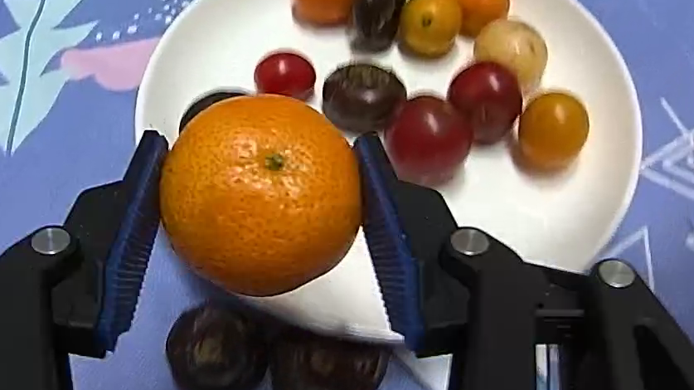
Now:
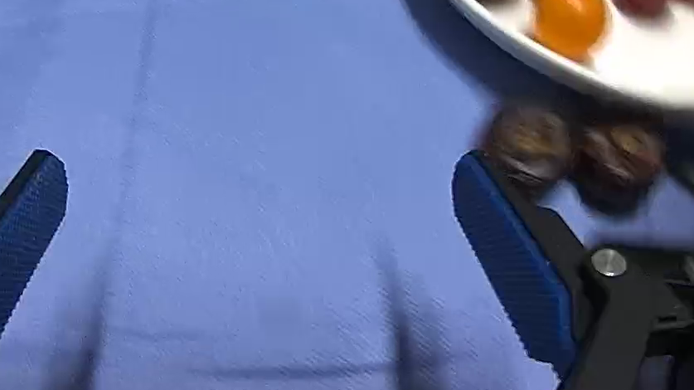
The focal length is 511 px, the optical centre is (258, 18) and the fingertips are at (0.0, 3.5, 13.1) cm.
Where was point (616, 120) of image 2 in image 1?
[312, 338]
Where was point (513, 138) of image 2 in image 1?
[196, 347]
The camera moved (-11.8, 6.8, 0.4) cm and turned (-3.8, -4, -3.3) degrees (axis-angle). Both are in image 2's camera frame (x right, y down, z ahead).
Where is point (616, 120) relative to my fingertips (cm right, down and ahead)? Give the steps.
Same point in image 1: (312, 338)
Lens distortion: too large to triangulate
Estimated depth ≈ 16.4 cm
Right of the camera ≈ 14.3 cm
Down from the camera ≈ 4.1 cm
From the fingertips = (right, down, depth) - fingertips = (14.3, 4.1, 16.4) - (0.0, 3.5, 13.1) = (14.3, 0.6, 3.3) cm
Between the fingers? no
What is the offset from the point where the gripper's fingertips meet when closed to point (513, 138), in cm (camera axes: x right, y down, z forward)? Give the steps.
Same point in image 1: (196, 347)
Lens distortion: too large to triangulate
Estimated depth ≈ 16.8 cm
Right of the camera ≈ 9.4 cm
Down from the camera ≈ 4.4 cm
From the fingertips = (right, down, depth) - fingertips = (9.4, 4.4, 16.8) - (0.0, 3.5, 13.1) = (9.4, 0.9, 3.7) cm
Between the fingers? no
